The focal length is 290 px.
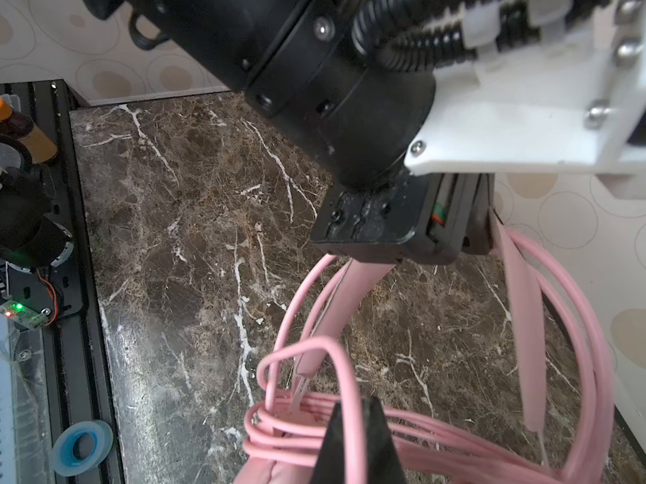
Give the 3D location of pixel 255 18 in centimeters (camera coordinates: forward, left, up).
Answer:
(8.0, 1.7, 5.5)

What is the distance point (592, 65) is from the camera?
6.8 cm

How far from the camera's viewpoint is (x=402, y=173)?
0.110 metres

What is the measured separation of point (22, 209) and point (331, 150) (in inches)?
16.23

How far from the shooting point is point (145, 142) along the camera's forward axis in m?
0.559

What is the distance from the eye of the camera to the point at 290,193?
0.556 metres

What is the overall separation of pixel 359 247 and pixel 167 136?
565mm

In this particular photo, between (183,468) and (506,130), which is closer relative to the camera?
(506,130)

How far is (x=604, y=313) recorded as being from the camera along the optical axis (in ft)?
1.572

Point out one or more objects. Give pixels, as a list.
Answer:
- cable [347,363]

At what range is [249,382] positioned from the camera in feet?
1.385

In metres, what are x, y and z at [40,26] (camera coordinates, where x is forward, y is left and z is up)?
(0.514, 0.430, 0.311)

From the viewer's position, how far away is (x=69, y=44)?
21.45 inches

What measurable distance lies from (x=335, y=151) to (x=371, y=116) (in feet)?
0.057

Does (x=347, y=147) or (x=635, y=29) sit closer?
(x=635, y=29)

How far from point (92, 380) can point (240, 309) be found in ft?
0.613

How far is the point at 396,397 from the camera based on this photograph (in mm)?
435

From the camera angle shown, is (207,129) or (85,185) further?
(207,129)
